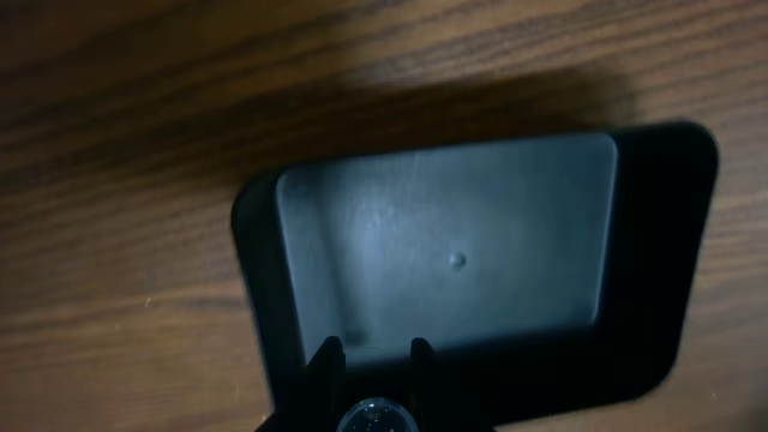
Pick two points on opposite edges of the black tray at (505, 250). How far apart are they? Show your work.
Actual span: about 18.5 cm
Edges: (254, 307), (695, 261)
Span in pixels = sqrt((695 - 254)^2 + (307 - 261)^2) = 443 px
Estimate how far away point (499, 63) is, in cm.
16.7
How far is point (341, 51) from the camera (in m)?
0.156
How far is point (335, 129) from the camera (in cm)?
16.5
